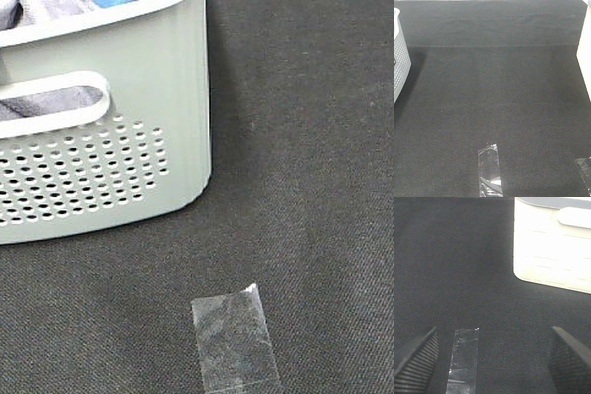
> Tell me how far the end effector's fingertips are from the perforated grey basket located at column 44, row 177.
Roughly 26.5 cm.
